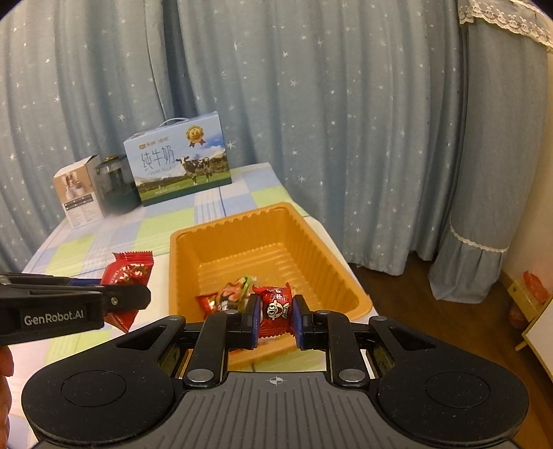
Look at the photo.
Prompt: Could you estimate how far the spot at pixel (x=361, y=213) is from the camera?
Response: ~1.221 metres

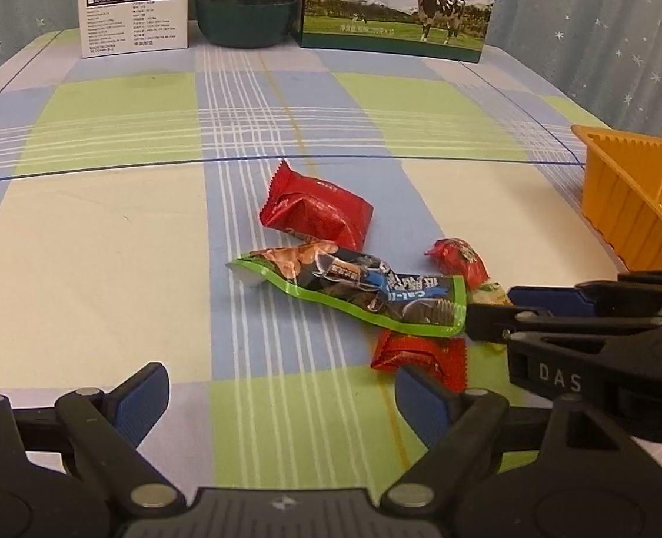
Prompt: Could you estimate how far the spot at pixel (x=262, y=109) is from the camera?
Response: ~0.359 metres

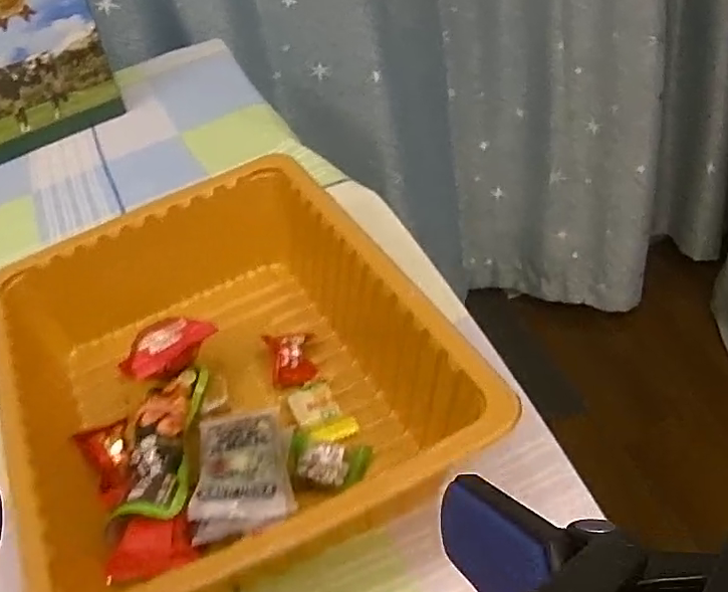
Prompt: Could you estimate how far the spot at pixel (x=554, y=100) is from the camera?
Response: ~1.195 metres

